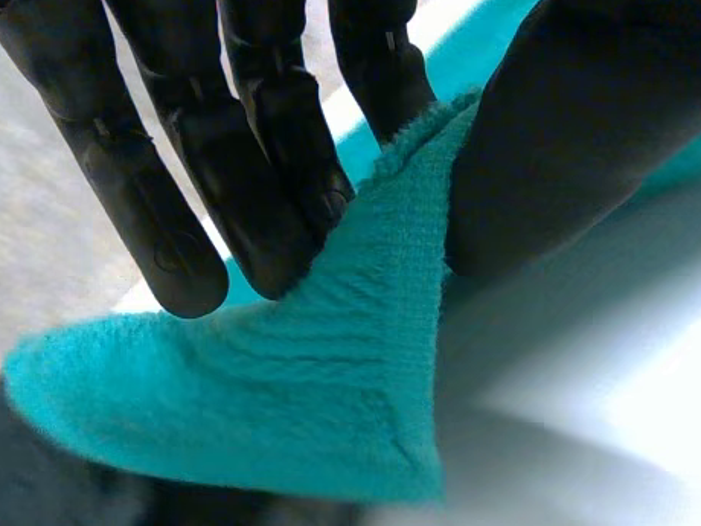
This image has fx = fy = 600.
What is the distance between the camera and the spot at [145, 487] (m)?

It's 0.220 m away.

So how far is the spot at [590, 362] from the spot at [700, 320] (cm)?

Somewhere around 3.2 cm.

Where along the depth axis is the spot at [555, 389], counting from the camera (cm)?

Around 18.1 cm.

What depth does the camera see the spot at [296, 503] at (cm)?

Approximately 19.3 cm.

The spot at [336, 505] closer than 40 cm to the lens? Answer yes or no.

Yes

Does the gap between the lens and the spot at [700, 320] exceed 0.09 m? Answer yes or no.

Yes

